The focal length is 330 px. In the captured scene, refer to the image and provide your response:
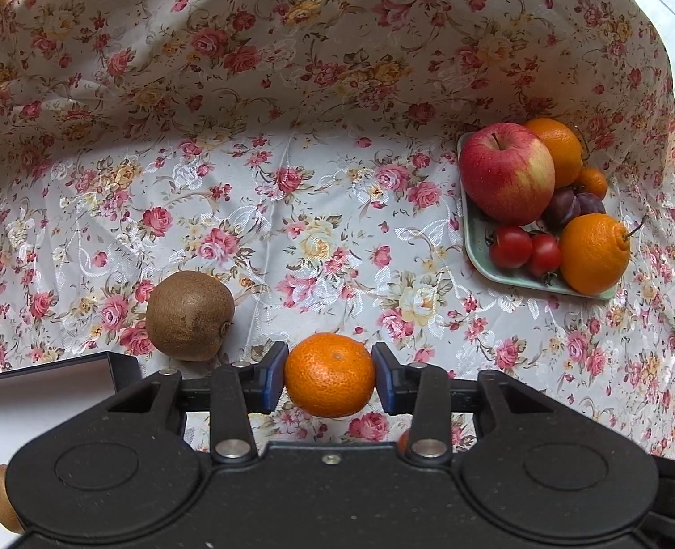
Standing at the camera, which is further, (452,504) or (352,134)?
(352,134)

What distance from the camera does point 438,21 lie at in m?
0.176

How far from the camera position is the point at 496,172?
19.4 cm

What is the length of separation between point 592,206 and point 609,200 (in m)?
0.090

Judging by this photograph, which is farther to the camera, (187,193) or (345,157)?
(345,157)

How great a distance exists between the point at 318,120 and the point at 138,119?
6.42 inches

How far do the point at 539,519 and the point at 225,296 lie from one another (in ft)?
0.564

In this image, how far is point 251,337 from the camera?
198 millimetres

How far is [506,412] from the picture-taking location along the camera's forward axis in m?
0.070

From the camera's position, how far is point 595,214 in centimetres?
20.5

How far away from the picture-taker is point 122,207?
21.5cm

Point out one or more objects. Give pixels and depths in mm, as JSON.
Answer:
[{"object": "small mandarin", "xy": [330, 376], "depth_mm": 119}, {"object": "brown kiwi", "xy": [190, 315], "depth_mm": 160}]

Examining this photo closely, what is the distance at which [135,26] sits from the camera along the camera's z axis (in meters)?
0.164

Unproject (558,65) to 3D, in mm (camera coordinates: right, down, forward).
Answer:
(184, -172, 189)

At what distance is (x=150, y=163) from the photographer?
0.752 ft

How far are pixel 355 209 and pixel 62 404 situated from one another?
0.257m

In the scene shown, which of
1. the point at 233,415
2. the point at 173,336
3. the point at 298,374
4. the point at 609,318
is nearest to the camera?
the point at 233,415

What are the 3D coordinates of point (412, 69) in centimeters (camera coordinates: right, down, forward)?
(5.7, -15.4, 21.4)
